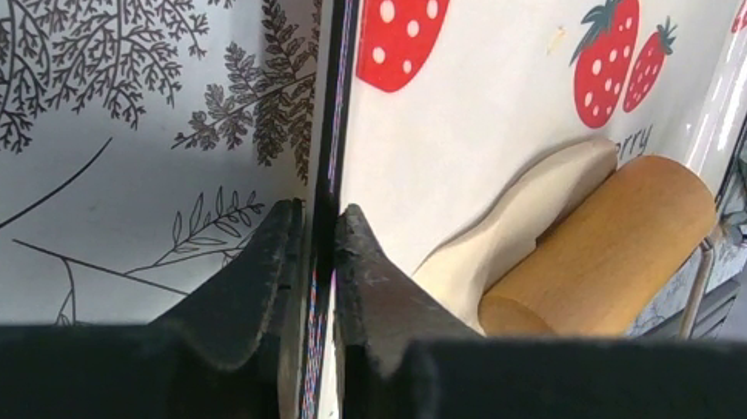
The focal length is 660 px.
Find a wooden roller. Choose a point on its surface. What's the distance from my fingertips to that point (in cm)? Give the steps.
Where the fingertips would meet: at (315, 217), depth ≈ 14.9 cm
Wooden roller: at (609, 256), depth ≈ 24.5 cm
Forward = object depth − fingertip depth = 24.5 − 14.9 = 9.6 cm
Right of the fingertips ≈ 10.8 cm
Down from the fingertips ≈ 2.7 cm
Total distance = √(forward² + right² + down²) = √(9.6² + 10.8² + 2.7²) = 14.7 cm
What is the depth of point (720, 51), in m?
0.332
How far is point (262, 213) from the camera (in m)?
0.147
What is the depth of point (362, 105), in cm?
15.5
